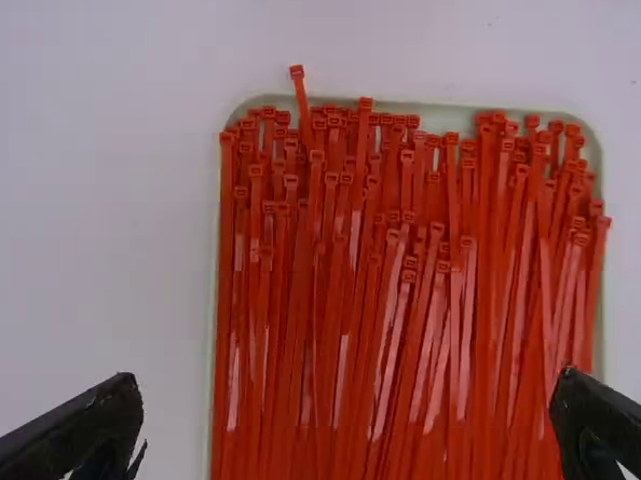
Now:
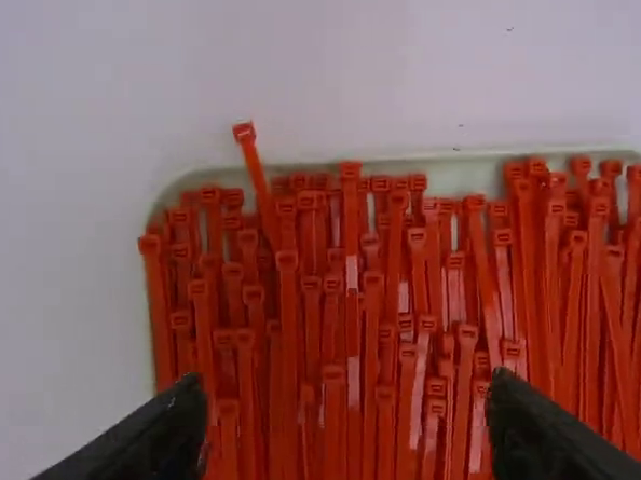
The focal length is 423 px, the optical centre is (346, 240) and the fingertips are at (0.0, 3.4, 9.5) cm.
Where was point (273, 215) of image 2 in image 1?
[310, 128]
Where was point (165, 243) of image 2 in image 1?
[236, 139]
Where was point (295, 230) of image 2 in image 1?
[324, 139]
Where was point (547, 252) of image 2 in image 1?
[499, 178]
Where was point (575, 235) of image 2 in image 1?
[520, 167]
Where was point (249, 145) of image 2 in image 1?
[299, 81]
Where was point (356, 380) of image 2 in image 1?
[355, 246]
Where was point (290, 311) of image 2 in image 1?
[315, 193]
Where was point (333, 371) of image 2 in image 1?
[340, 237]
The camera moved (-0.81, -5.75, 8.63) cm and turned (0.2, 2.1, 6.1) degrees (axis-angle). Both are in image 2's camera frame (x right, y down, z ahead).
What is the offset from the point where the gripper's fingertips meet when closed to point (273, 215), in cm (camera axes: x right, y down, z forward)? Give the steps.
Same point in image 1: (310, 128)
Lens distortion: small
Without the rotation = (310, 128) rotated by (-0.2, -2.1, -6.1) degrees = (283, 134)
Shift in y = 134 − 215 = -81 px
Pixels from centre = 134 − 240 = -106 px
Depth = (focal length × move down − pixels from centre × move ahead) ÷ shift = (423 × (-5.75) − (-106) × 8.63) ÷ (-81) = (-2432.25 − (-914.78)) ÷ (-81) = -1517.47 ÷ (-81) = 18.7 cm
Right of the camera = (x − centre x) × depth ÷ focal length = (273 − 346) × 18.7 ÷ 423 = -3.2 cm
Down from the camera = (y − centre y) × depth ÷ focal length = (215 − 240) × 18.7 ÷ 423 = -1.1 cm
Offset = (right, down, depth) − fingertips = (-3.2, -1.1, 18.7) − (0.0, 3.4, 9.5) = (-3.2, -4.5, 9.2) cm
Between the fingers? no
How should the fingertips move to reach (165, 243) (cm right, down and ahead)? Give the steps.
Same point in image 1: (236, 139)
Lens distortion: small
Without the rotation = (236, 139) rotated by (-0.2, -2.1, -6.1) degrees = (209, 153)
Shift in y = 153 − 243 = -90 px
Pixels from centre = 153 − 240 = -87 px
Depth = (focal length × move down − pixels from centre × move ahead) ÷ shift = (423 × (-5.75) − (-87) × 8.63) ÷ (-90) = (-2432.25 − (-750.81)) ÷ (-90) = -1681.44 ÷ (-90) = 18.7 cm
Right of the camera = (x − centre x) × depth ÷ focal length = (165 − 346) × 18.7 ÷ 423 = -8.0 cm
Down from the camera = (y − centre y) × depth ÷ focal length = (243 − 240) × 18.7 ÷ 423 = 0.1 cm
Offset = (right, down, depth) − fingertips = (-8.0, 0.1, 18.7) − (0.0, 3.4, 9.5) = (-8.0, -3.3, 9.2) cm
Between the fingers? no
